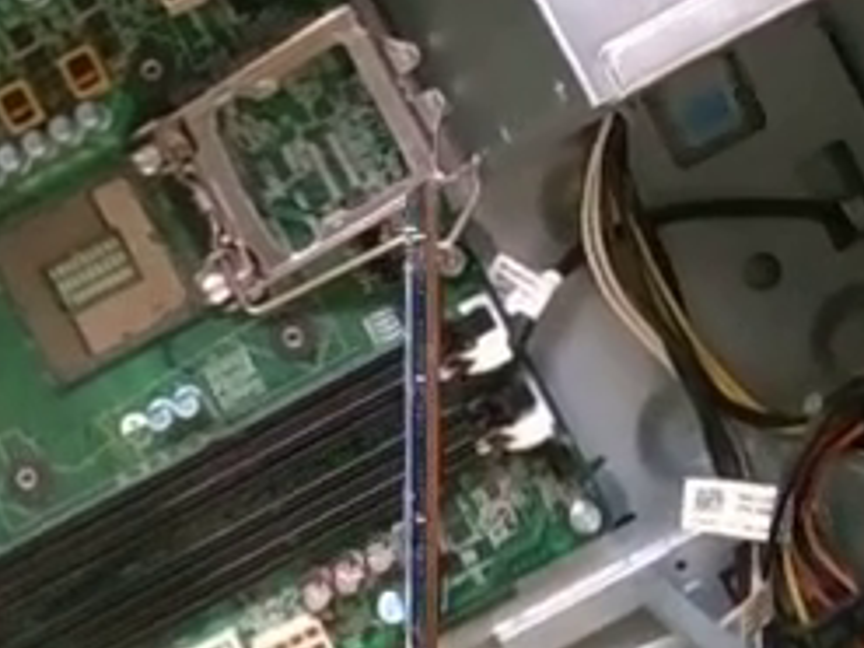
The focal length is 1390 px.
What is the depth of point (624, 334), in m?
0.356
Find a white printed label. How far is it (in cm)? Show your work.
Location: (715, 506)
Edges: (683, 511), (774, 511)
Apparent size = 774 - 683 = 91 px
Physical size ≈ 2.0 cm
Distance = focal length × physical size / apparent size = 1390 × 2.0 / 91 = 30.5 cm
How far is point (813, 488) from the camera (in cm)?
31.3
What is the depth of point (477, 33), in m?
0.254
